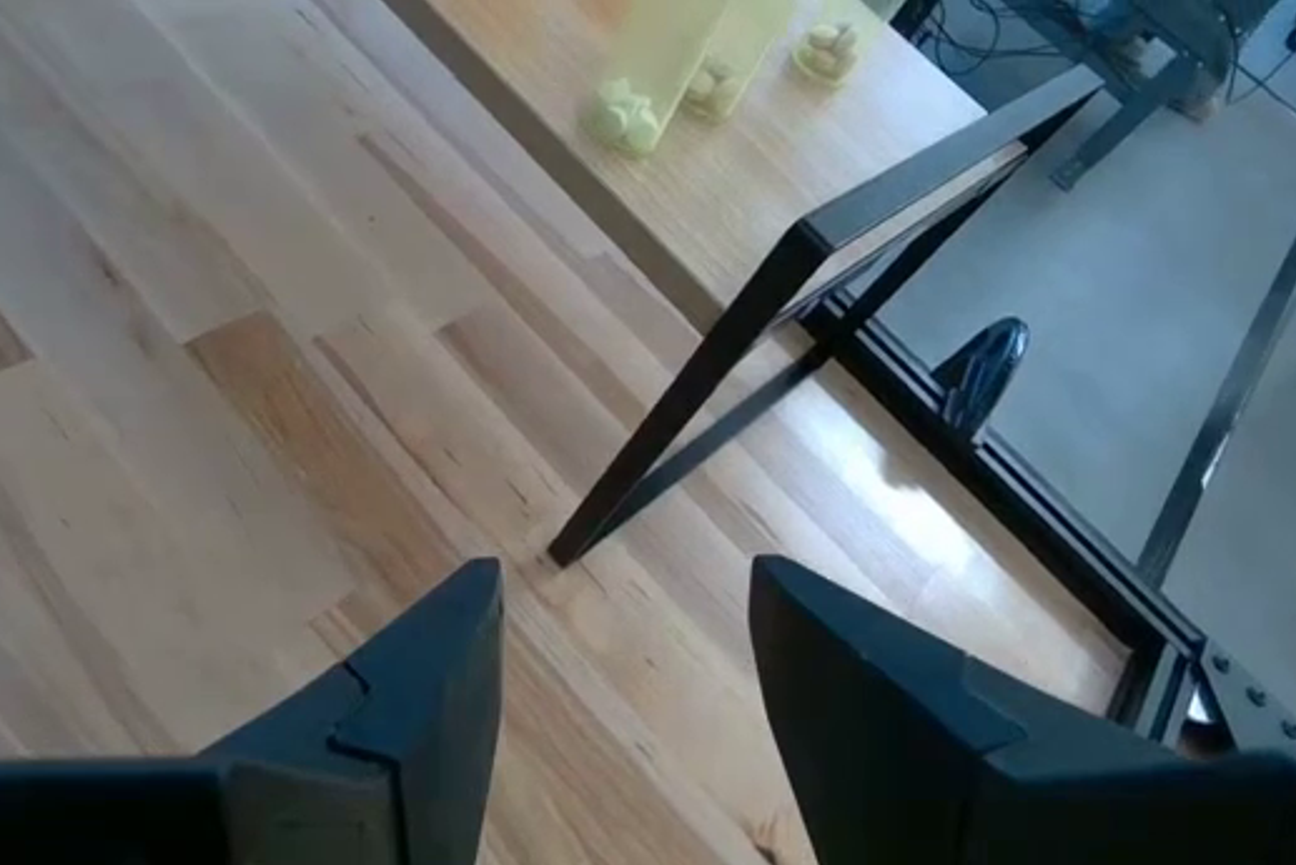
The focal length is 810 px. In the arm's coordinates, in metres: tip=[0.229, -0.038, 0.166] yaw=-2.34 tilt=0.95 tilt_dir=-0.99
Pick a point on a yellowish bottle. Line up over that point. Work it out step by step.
Yellowish bottle: pixel (833, 38)
Going straight down, the gripper lands at: (421, 801)
Offset right in the picture ≈ 0.092 m
Offset up in the picture ≈ 0.221 m
Picture right, in the arm's axes = (cos(yaw), sin(yaw)) = (cos(-2.34), sin(-2.34)) = (-0.696, -0.718)
Picture up, in the arm's axes = (-sin(yaw), cos(yaw)) = (0.718, -0.696)
Move = offset right · picture right + offset up · picture up = 0.092 · (-0.696, -0.718) + 0.221 · (0.718, -0.696) = (0.095, -0.220) m
New position = tip + move = (0.229, -0.038) + (0.095, -0.220) = (0.324, -0.258) m
Distance to move = √(0.095² + (-0.220)²) = 0.240 m
Already lined up (within 0.02 m)? 0.240 ≥ 0.02, so no
